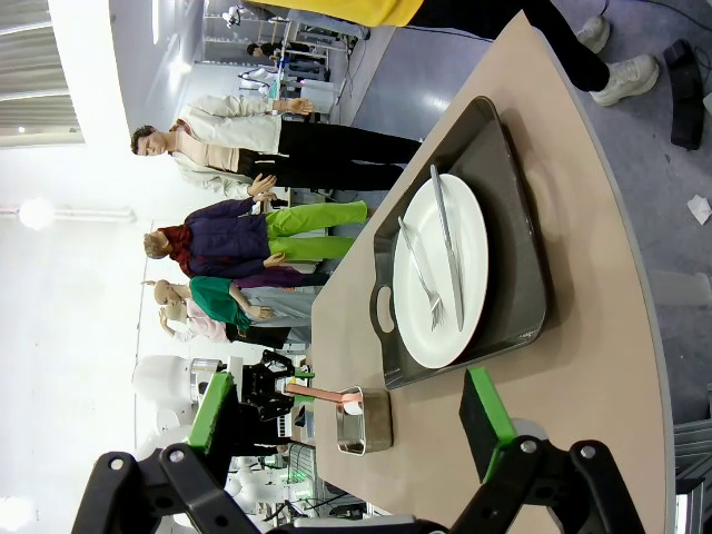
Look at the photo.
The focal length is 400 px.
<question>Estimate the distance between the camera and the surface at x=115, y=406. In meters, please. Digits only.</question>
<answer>3.88</answer>
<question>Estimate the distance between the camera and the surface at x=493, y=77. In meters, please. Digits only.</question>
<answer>0.45</answer>
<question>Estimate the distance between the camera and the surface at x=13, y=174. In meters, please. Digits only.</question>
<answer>3.97</answer>
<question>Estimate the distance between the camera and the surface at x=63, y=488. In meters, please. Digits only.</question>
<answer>3.34</answer>
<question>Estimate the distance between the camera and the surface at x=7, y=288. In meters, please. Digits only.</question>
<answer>3.68</answer>
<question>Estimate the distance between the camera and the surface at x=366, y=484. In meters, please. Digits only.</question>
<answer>0.77</answer>
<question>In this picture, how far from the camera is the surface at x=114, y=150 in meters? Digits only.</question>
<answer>4.42</answer>
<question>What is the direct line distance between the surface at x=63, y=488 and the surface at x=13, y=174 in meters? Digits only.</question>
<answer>4.14</answer>
